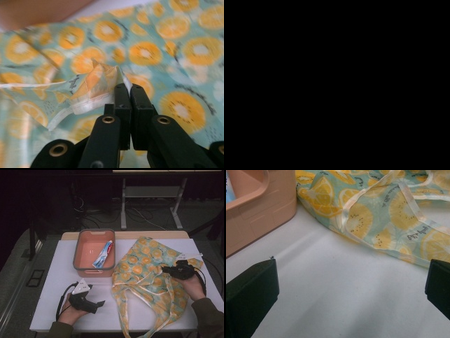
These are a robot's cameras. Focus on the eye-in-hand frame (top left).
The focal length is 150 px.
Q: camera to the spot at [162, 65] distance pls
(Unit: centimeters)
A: 20.2 centimeters
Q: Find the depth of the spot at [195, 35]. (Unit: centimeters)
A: 22.4 centimeters
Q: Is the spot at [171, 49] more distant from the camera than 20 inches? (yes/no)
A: No
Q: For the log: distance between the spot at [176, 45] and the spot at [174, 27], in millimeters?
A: 40 millimeters
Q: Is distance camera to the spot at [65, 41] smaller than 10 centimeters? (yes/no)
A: No
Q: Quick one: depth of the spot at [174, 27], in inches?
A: 9.5 inches
